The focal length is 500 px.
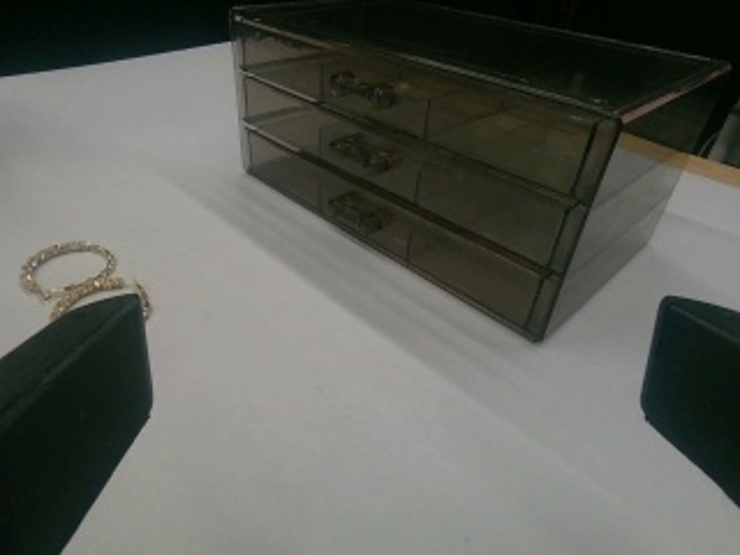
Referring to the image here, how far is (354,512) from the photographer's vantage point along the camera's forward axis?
0.16 meters

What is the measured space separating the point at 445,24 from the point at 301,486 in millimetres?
301

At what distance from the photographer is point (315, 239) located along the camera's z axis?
29.1 cm

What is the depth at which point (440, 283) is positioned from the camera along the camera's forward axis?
10.14 inches

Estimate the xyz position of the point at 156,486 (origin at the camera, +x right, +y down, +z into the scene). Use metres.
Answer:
(-0.071, 0.070, 0.163)

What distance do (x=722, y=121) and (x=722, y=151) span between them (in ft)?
0.30

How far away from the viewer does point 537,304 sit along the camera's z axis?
22.2cm

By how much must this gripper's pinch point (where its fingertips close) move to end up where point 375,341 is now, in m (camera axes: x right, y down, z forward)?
(0.000, 0.022, 0.114)

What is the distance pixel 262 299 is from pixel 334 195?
0.266 feet

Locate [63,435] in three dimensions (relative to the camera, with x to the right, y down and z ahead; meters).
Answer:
(-0.039, 0.020, 0.061)

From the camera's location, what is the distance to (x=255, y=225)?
0.982 ft

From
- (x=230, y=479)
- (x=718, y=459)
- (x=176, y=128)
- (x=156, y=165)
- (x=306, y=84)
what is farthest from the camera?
(x=176, y=128)

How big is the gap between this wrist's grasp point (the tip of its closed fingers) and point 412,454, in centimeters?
9.1

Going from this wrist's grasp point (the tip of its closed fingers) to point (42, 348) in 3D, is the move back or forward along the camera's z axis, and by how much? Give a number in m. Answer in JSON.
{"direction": "back", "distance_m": 0.047}

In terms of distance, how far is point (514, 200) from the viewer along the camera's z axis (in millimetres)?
210

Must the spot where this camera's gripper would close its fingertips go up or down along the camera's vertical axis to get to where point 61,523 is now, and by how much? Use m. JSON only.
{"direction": "down", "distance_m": 0.024}

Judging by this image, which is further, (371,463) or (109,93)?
(109,93)

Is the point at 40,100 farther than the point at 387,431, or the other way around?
the point at 40,100

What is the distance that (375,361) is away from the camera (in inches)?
8.53

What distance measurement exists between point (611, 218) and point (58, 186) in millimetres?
328

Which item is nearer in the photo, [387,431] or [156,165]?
[387,431]

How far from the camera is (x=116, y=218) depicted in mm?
295

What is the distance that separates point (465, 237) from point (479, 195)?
0.86 inches

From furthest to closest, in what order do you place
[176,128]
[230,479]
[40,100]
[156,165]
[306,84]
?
[40,100], [176,128], [156,165], [306,84], [230,479]

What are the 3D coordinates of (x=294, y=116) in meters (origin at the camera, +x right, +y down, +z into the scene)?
(-0.044, -0.093, 0.289)

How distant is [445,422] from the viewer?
0.638ft

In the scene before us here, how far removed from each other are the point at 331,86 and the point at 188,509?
204 millimetres
